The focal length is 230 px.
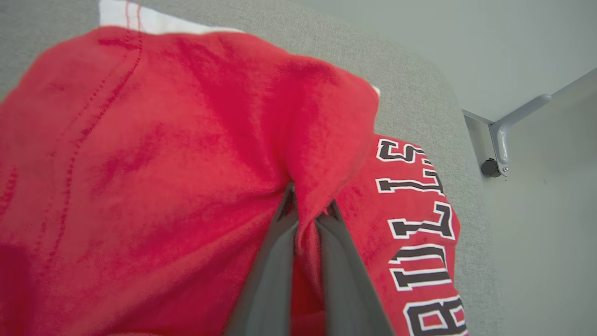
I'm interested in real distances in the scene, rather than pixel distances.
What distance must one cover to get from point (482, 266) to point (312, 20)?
30.8 centimetres

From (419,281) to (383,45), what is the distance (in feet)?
0.920

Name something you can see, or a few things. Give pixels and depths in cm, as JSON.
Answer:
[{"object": "red jersey", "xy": [419, 242], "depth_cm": 15.0}]

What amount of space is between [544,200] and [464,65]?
55.3 cm

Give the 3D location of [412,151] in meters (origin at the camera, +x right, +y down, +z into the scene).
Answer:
(0.096, -0.014, 0.195)

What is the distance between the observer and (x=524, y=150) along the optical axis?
81.8 cm

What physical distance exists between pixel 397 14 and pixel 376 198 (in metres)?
0.610

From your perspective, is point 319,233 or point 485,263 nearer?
point 319,233

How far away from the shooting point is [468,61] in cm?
63.2

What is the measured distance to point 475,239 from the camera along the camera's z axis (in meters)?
0.210

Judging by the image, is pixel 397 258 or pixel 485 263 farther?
pixel 485 263

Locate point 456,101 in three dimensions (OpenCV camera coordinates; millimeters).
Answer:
(214, -91, 306)

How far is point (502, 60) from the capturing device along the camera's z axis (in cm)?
60.3

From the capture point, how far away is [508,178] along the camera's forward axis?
76.3 centimetres

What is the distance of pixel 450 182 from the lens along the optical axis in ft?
0.747

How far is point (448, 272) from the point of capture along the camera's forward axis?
0.158 m

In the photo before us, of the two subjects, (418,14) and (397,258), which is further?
(418,14)

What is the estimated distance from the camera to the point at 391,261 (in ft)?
0.463
